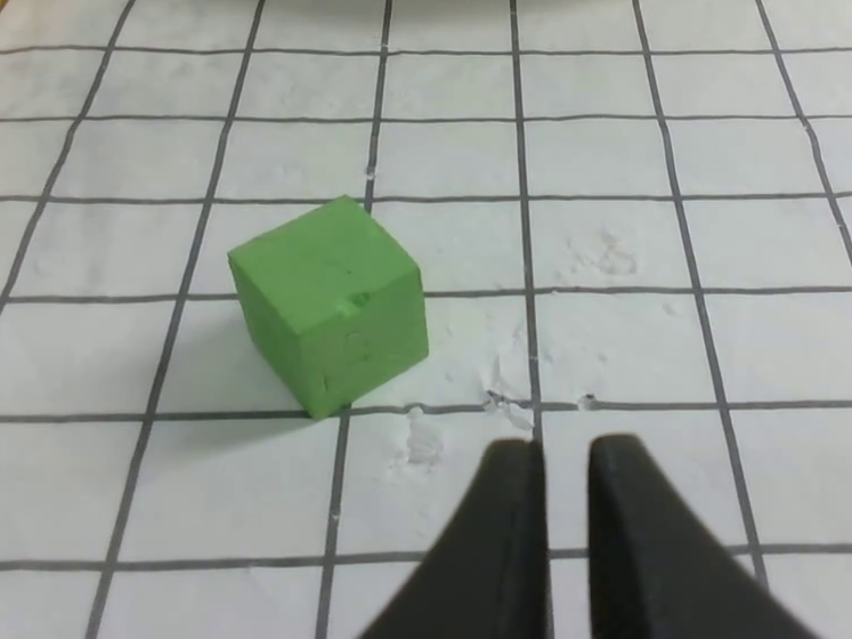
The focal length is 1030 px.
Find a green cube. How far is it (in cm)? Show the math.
Position in the image: (331, 317)
Opposite edges: (286, 223), (384, 384)
Size in the image = √((384 - 286)² + (384 - 223)²) = 188 px
True size ≈ 4.8 cm
Depth = focal length × true size / size in the image = 1030 × 4.8 / 188 = 26.3 cm
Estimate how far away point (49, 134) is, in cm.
34.5
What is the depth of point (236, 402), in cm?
26.6
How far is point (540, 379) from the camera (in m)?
0.271
